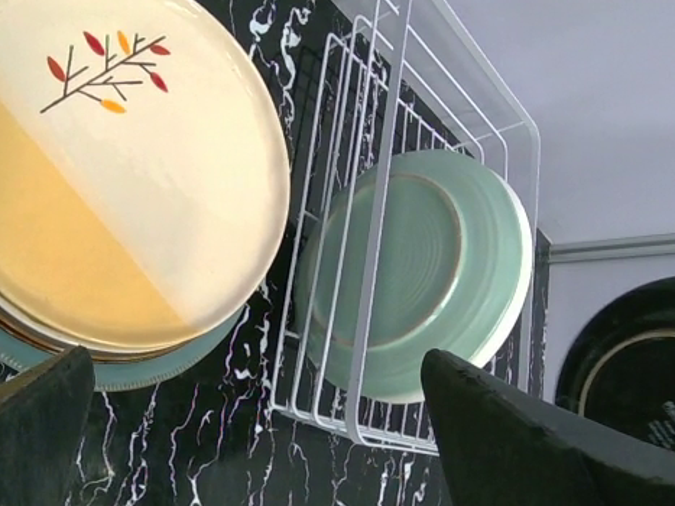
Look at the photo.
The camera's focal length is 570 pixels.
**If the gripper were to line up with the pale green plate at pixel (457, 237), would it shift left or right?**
Right.

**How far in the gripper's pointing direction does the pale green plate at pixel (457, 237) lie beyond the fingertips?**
Around 18.8 cm.

